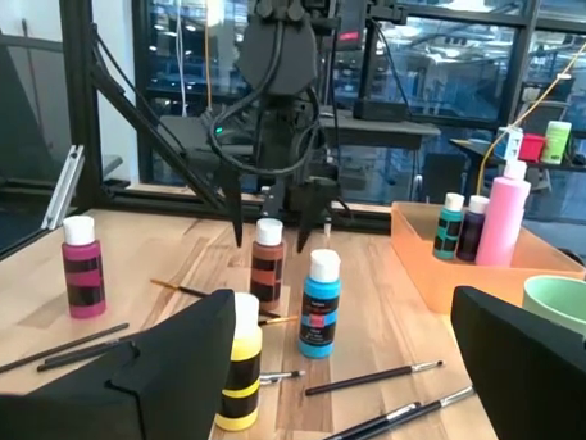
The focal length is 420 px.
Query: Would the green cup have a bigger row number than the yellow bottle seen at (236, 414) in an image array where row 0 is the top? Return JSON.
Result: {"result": "no"}
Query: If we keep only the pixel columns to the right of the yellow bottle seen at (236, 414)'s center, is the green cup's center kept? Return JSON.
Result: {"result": "yes"}
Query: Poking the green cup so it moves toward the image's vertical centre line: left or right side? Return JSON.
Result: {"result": "right"}
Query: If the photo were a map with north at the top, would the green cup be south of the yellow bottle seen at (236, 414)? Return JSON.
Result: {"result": "no"}
